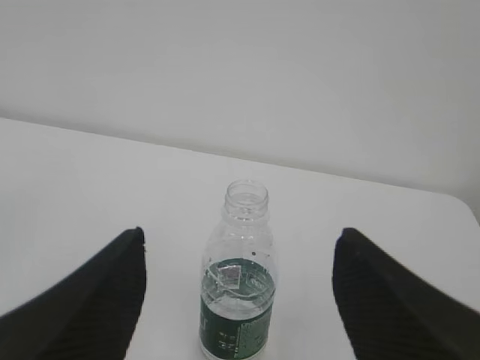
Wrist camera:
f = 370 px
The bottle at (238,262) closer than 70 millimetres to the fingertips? no
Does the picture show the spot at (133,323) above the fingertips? no
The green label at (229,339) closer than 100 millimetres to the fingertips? no
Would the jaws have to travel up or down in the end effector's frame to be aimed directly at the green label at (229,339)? down
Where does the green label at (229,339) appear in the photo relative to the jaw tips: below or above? below
